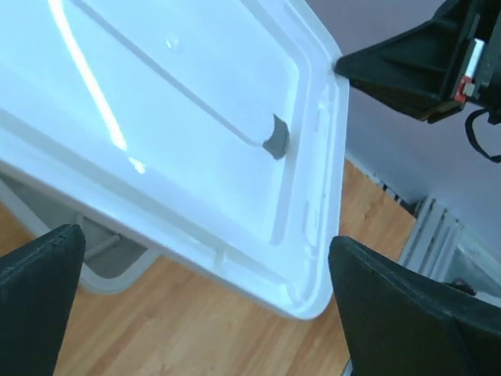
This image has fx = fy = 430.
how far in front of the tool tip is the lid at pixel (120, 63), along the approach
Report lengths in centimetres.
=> 9.0 cm
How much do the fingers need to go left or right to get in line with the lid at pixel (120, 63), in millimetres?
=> Left 41 mm
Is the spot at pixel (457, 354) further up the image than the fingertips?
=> No
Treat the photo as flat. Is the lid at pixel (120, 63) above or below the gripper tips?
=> Above
